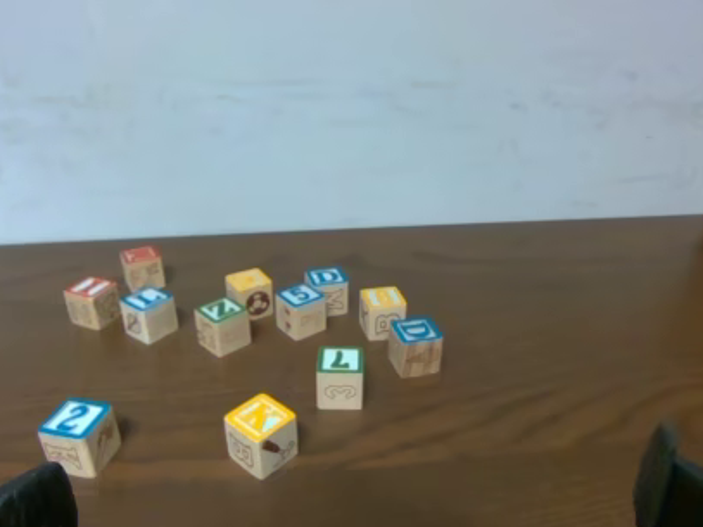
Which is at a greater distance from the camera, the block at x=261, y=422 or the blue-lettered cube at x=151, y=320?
Looks like the blue-lettered cube.
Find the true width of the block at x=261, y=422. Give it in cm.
Probably around 4.5cm.
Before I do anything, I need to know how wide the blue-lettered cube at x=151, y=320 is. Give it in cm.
That'd be about 3.9cm.
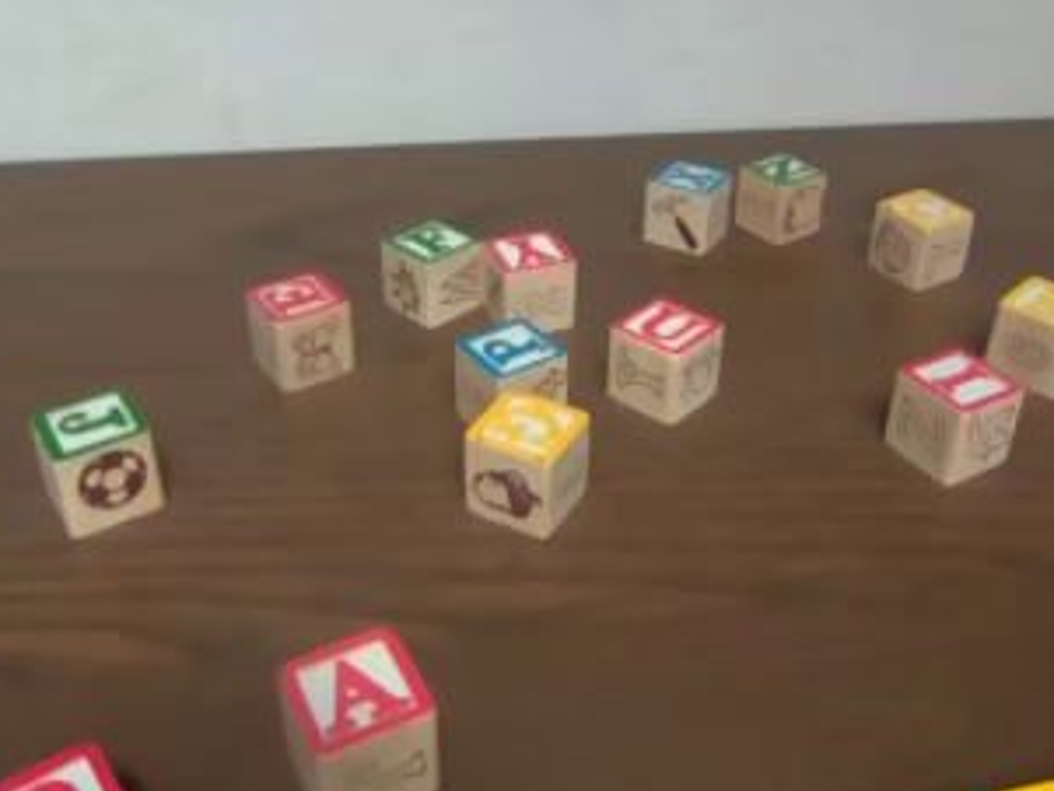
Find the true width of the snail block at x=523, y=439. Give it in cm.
Probably around 3.8cm.
